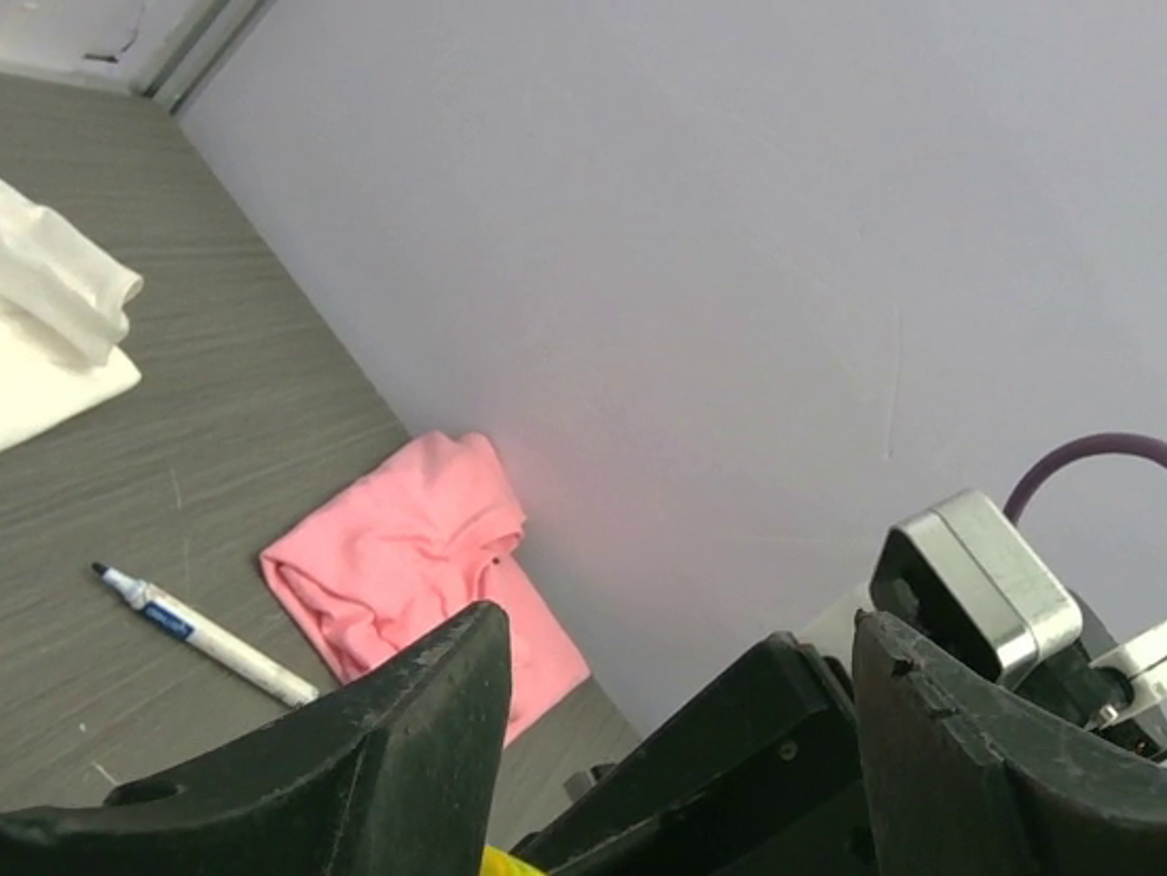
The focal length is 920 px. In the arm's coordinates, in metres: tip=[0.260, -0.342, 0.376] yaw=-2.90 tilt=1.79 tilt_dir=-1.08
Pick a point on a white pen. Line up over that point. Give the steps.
White pen: at (161, 608)
Going straight down, the gripper lands: below the picture
Error right in the picture ≈ -0.037 m
Error up in the picture ≈ 0.261 m
Picture right, in the arm's axes = (cos(yaw), sin(yaw)) = (cos(-2.90), sin(-2.90)) = (-0.971, -0.239)
Picture up, in the arm's axes = (-sin(yaw), cos(yaw)) = (0.239, -0.971)
Move = error right · picture right + error up · picture up = -0.037 · (-0.971, -0.239) + 0.261 · (0.239, -0.971) = (0.098, -0.245) m
Goal = tip + move = (0.260, -0.342) + (0.098, -0.245) = (0.358, -0.587) m
Distance to move = √(0.098² + (-0.245)²) = 0.264 m
Lined up to begin with (within 0.02 m)? 0.264 ≥ 0.02, so no
